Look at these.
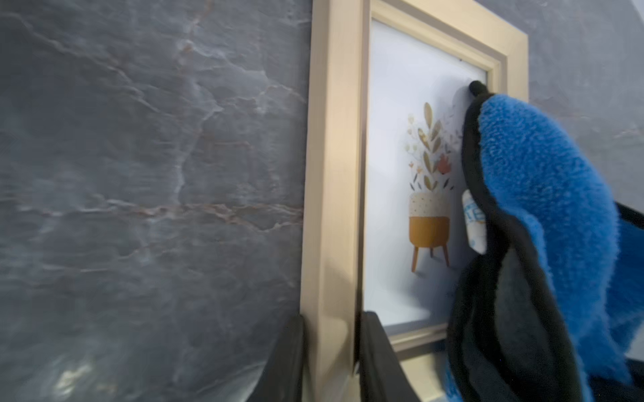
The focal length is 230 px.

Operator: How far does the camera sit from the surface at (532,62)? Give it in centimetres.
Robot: 18.3 cm.
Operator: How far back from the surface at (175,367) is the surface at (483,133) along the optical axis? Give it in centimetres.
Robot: 2.4 cm.
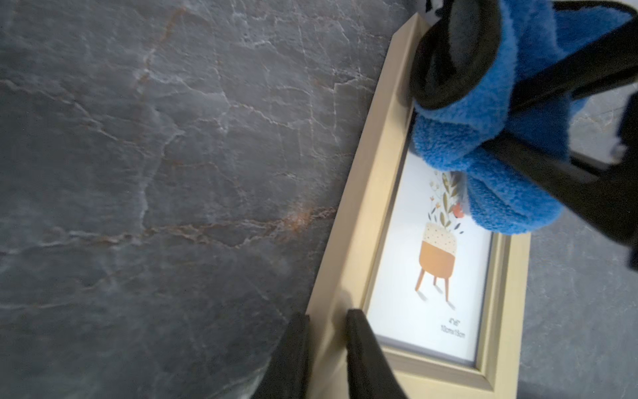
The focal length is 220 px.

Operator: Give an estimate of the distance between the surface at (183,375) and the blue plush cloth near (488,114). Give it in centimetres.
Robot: 14.8 cm.
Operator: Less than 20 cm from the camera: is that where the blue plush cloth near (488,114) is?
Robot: Yes.
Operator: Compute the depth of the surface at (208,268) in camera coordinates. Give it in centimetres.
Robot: 9.3 cm.
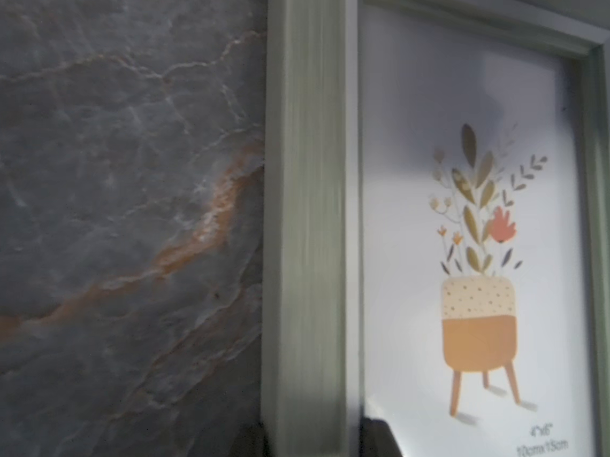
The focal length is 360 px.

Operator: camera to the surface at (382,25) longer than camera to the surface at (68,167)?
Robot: Yes.
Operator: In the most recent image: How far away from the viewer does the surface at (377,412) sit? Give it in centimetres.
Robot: 10.4 cm.
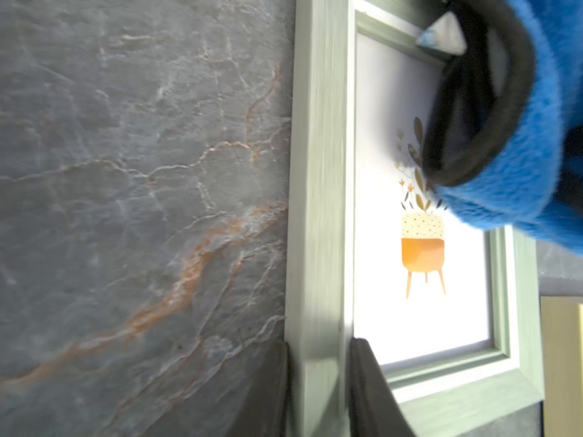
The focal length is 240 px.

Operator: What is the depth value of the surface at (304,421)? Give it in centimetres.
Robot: 8.2 cm.
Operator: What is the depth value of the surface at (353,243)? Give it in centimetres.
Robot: 10.7 cm.
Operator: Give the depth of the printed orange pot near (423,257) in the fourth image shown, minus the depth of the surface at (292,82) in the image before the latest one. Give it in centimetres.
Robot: 2.5 cm.
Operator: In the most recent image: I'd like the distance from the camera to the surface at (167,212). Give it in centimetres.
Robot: 9.1 cm.
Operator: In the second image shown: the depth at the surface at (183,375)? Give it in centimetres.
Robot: 8.6 cm.
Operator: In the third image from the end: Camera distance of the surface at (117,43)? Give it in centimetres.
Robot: 8.6 cm.
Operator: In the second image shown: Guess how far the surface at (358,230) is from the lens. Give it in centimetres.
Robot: 10.3 cm.
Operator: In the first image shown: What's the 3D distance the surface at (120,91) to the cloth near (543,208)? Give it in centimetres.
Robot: 16.8 cm.
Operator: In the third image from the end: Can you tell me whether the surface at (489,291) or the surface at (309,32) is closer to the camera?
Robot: The surface at (309,32).
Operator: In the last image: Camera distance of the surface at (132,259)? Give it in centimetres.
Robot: 8.7 cm.
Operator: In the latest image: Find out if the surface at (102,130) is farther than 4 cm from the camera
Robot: Yes.
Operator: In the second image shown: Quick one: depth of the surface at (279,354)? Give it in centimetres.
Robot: 7.2 cm.
